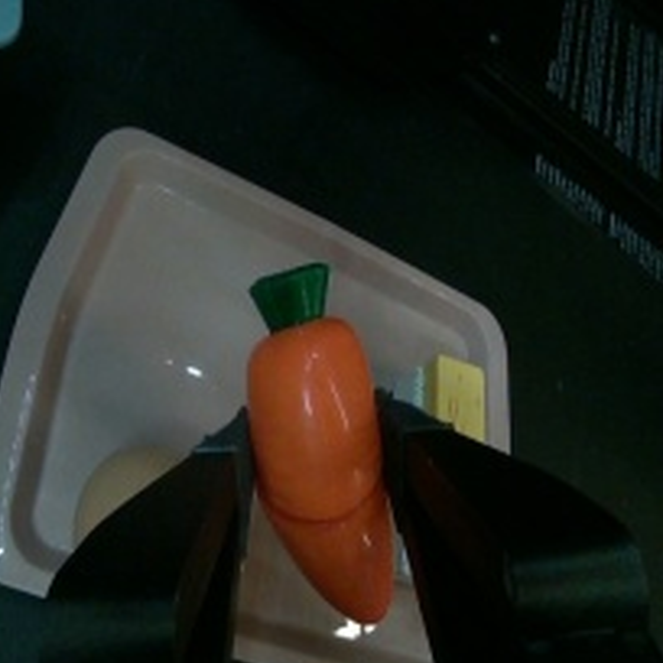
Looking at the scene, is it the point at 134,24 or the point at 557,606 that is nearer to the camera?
the point at 557,606

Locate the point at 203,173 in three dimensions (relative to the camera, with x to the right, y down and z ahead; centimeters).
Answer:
(-6.1, -5.6, 23.9)

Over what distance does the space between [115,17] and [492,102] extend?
0.760 ft

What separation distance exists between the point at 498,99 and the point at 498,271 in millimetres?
95

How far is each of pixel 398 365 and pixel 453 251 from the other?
0.070 m

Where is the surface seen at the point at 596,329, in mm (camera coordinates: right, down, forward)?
(165, -1, 327)

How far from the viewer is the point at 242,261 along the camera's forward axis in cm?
24.3

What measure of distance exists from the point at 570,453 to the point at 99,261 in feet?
0.853

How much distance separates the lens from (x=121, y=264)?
0.222m

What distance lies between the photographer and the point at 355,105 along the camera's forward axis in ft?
0.986

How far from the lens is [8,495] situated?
176 mm

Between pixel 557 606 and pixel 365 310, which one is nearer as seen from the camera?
pixel 557 606

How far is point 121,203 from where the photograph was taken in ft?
0.744

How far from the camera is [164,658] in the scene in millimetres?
68

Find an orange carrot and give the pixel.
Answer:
[320,446]

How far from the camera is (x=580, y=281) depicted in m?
0.333

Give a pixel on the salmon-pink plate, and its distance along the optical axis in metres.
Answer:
(121, 290), 0.218 metres

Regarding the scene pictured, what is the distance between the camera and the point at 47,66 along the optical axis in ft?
0.774
